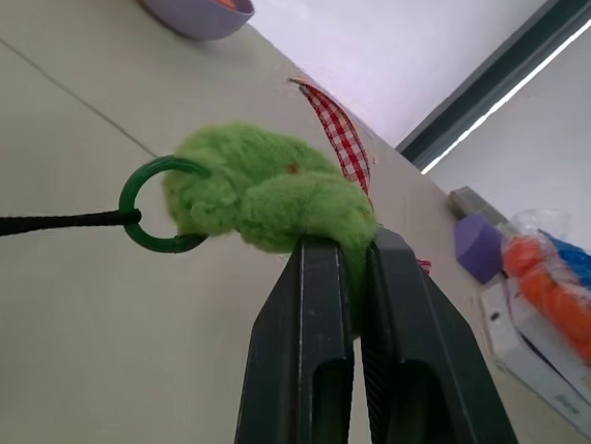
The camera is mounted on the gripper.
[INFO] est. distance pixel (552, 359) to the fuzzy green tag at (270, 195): 42.3cm
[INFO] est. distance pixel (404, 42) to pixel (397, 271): 93.0cm
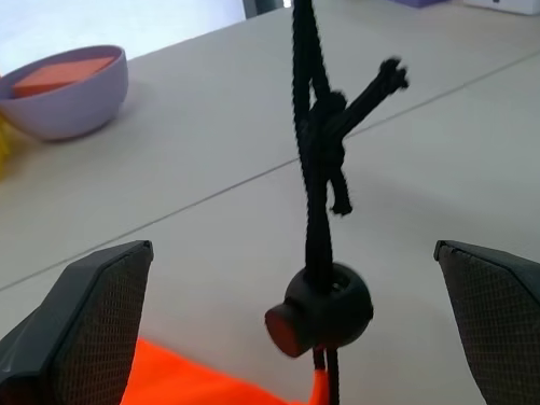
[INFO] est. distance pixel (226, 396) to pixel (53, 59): 42.0cm
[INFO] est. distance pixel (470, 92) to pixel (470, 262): 30.8cm
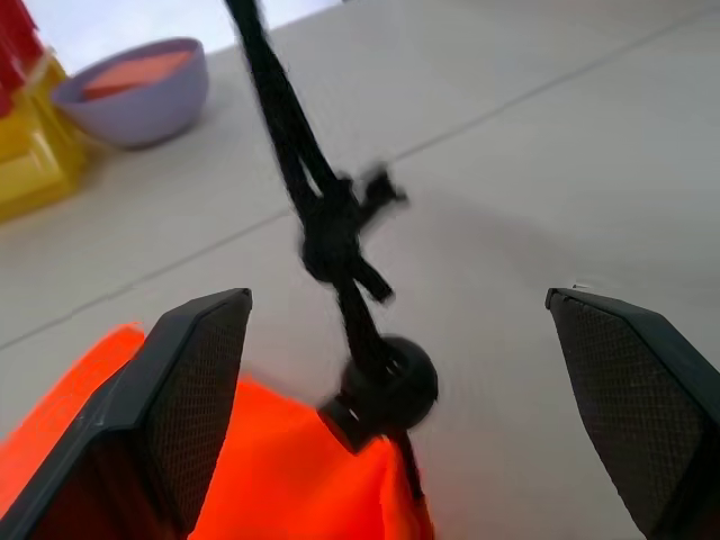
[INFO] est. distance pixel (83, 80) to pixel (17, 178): 12.9cm
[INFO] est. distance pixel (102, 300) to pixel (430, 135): 22.9cm
